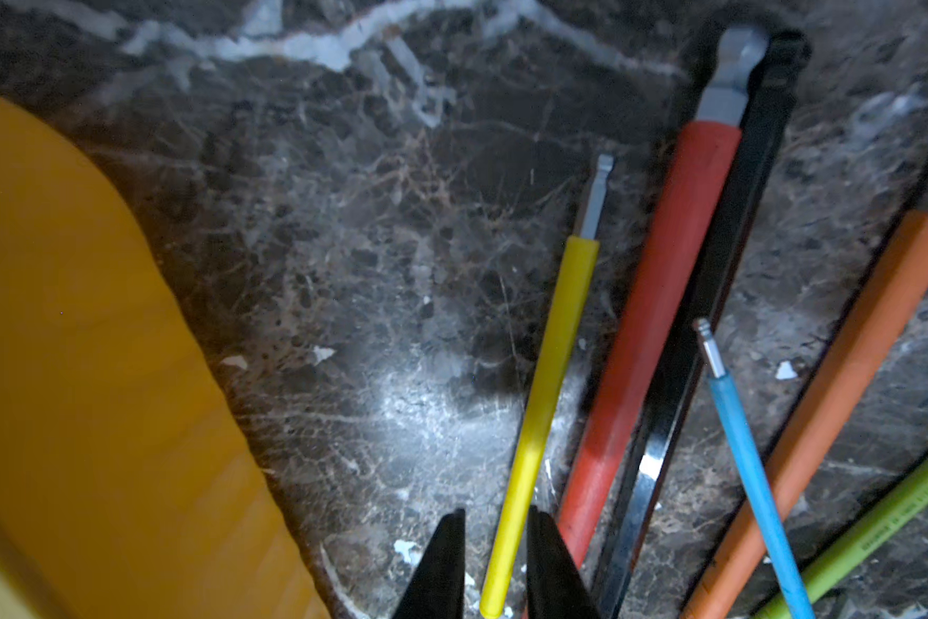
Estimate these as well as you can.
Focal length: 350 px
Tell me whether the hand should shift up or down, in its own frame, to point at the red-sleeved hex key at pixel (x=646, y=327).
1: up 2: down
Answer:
1
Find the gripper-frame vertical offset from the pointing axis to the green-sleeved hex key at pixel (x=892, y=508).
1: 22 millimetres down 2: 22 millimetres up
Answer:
1
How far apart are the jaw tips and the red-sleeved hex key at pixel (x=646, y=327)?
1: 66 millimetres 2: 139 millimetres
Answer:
1
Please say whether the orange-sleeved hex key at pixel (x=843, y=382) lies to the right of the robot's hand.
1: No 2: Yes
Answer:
2
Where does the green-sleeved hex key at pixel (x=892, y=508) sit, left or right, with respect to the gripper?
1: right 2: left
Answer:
1
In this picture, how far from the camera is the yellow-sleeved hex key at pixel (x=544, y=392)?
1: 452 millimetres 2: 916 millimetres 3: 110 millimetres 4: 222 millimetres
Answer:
3
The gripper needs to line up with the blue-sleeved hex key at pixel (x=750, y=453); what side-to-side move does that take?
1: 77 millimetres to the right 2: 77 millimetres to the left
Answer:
1
